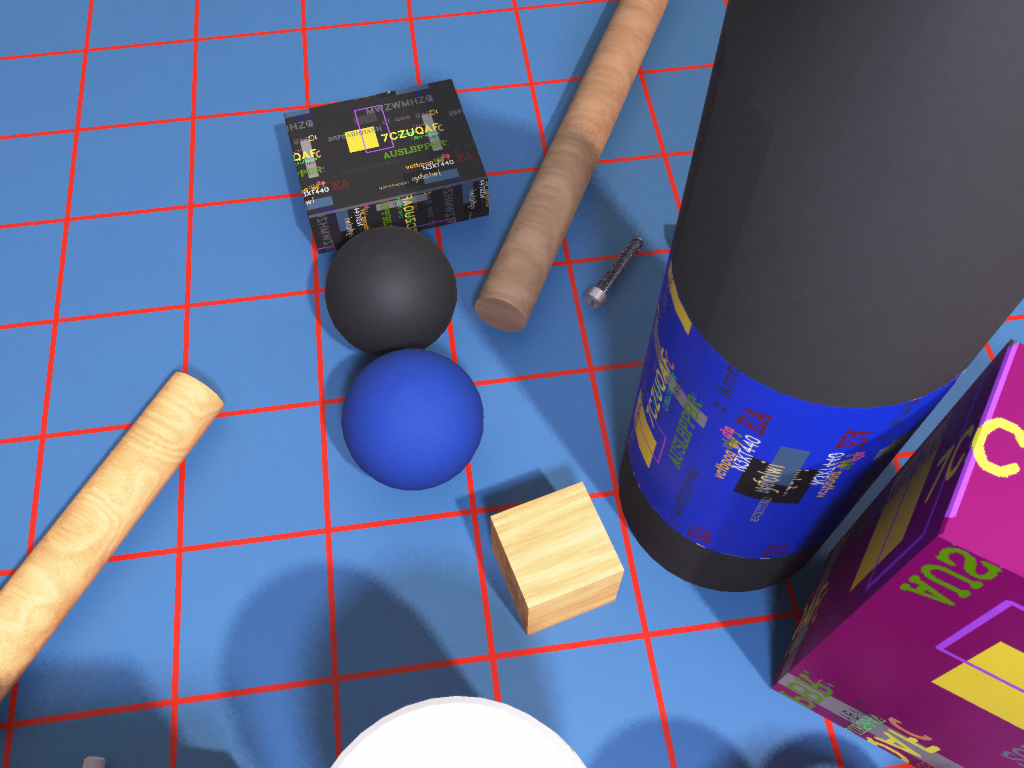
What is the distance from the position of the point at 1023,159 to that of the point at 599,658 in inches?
9.84

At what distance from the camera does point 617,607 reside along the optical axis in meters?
0.376

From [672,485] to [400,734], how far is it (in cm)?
14.0

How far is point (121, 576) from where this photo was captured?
38.2cm

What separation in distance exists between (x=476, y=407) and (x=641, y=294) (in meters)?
0.117

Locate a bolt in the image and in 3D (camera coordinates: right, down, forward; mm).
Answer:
(612, 275), at (47, -50, 445)

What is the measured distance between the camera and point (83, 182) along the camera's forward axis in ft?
1.584

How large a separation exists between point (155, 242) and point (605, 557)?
271 millimetres

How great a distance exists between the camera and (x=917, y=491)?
10.50 inches

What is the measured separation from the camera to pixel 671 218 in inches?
18.53

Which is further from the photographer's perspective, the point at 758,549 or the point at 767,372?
the point at 758,549

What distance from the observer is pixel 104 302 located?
44.7 centimetres

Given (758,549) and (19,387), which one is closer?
(758,549)

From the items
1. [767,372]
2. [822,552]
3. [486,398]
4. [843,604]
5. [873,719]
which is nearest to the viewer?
[767,372]

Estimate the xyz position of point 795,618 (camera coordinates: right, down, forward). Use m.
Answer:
(0.110, 0.091, 0.373)

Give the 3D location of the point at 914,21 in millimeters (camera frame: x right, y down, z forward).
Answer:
(69, -62, 164)

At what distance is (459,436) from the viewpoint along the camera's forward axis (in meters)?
0.365

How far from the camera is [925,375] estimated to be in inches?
9.15
